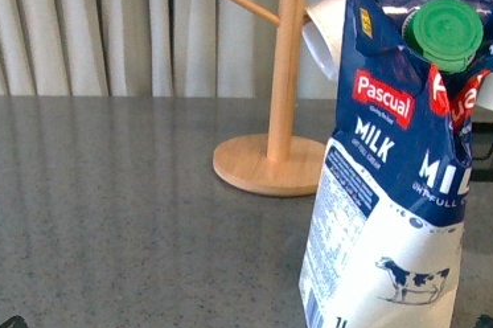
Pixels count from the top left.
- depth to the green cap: 0.223 m.
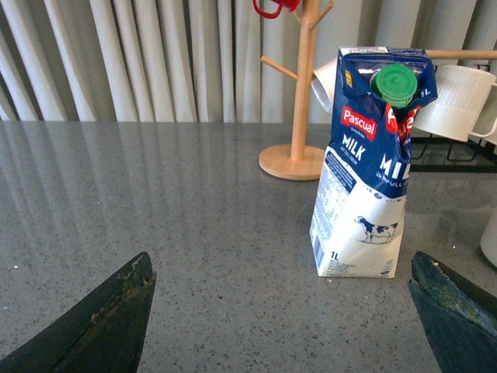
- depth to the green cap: 0.223 m.
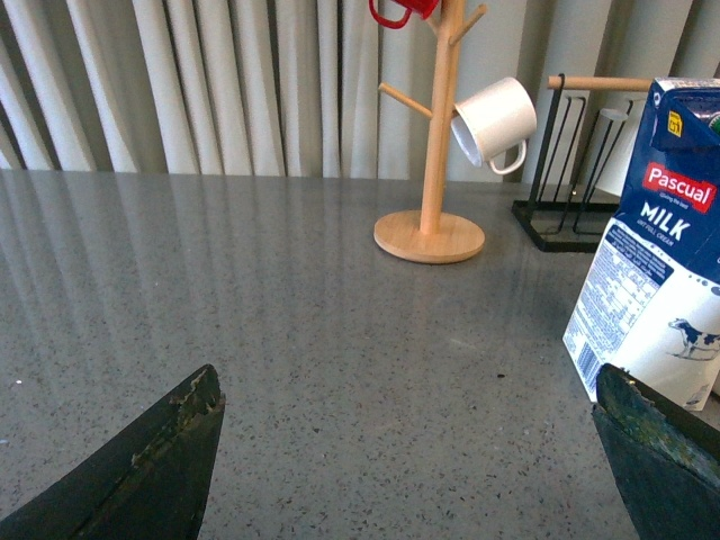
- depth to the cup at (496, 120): 0.441 m.
